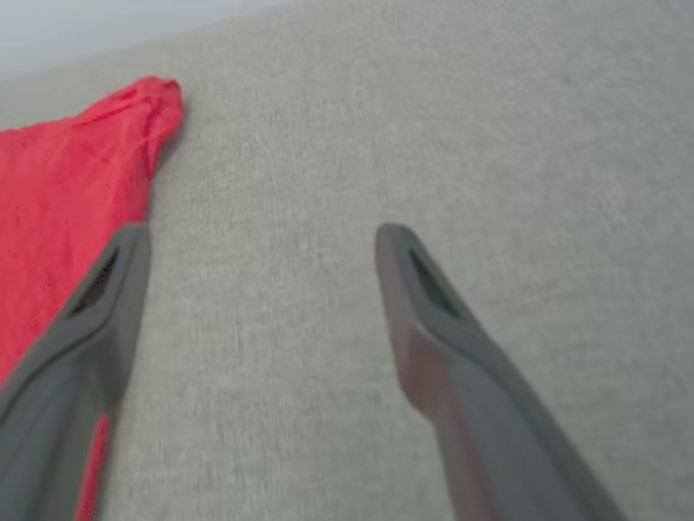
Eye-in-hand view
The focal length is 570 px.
Do you think the spot at (565, 263) or the spot at (197, 168) is closer to the camera?
The spot at (565, 263).
Estimate the distance from the camera to the spot at (6, 164). Give it in centimeters.
28.9 cm.
Is the spot at (649, 141) nearer to the point the photo was taken from than the spot at (393, 519)? (yes/no)
No.
Distance, the spot at (197, 168) to the spot at (565, 263)? Give it in centimeters.
16.6 cm.
Checking: how far is the spot at (244, 316) from my camera right now? Give it in centimeters.
22.0 cm.
What is the distance between the camera and the spot at (134, 16)? Give it in centimeters.
50.9 cm.
